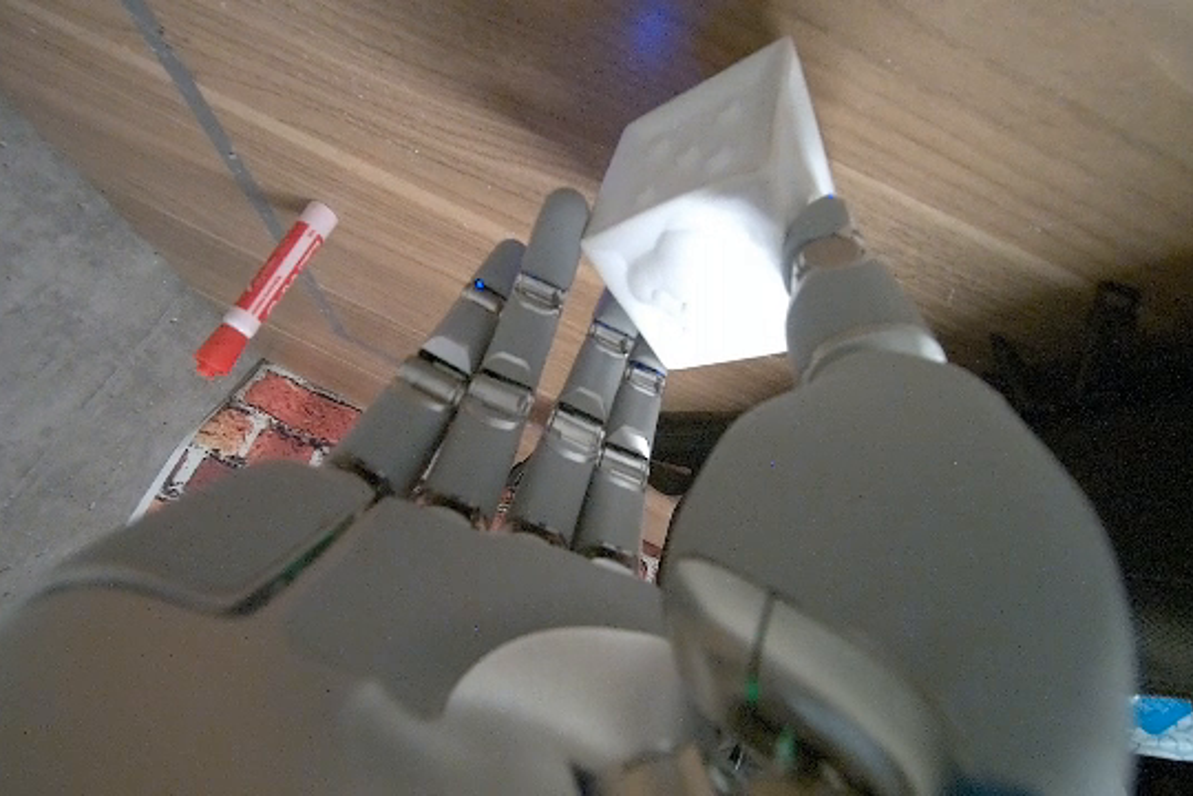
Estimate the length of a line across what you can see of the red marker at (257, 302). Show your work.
True size ≈ 11.8 cm
Opposite edges: (204, 374), (327, 209)
Size in the image = √((327 − 204)² + (374 − 209)²) = 206 px
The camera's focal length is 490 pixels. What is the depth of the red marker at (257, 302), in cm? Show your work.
Depth = focal length × true size / size in the image = 490 × 11.8 / 206 = 28.1 cm
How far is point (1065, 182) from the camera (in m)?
0.145
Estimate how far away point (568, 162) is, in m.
0.211
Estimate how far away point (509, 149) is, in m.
0.218
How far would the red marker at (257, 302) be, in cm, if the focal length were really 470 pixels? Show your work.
Depth = focal length × true size / size in the image = 470 × 11.8 / 206 = 26.9 cm
